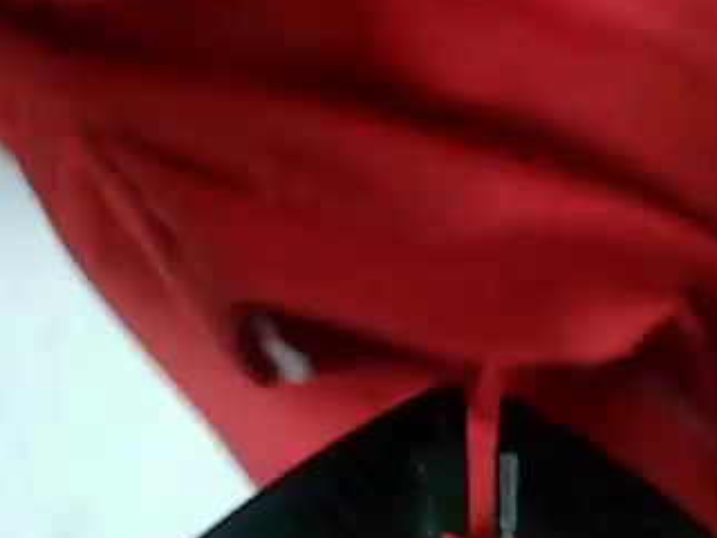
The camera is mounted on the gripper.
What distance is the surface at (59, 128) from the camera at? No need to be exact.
around 14 centimetres

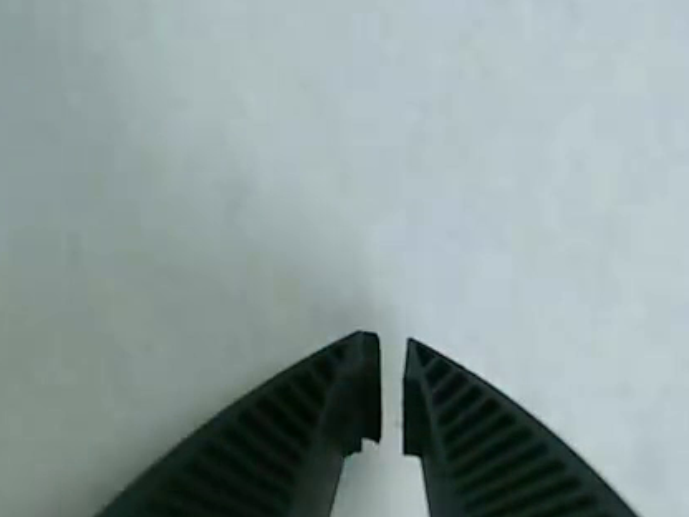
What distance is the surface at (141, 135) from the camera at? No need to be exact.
around 14 centimetres

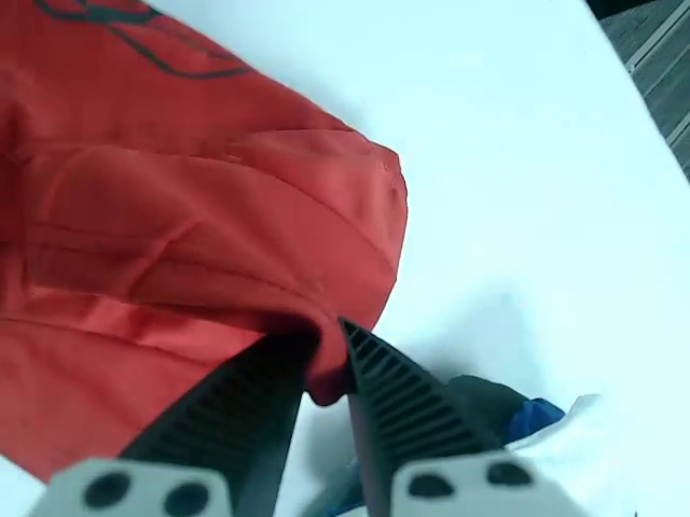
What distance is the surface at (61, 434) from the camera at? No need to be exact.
around 23 centimetres

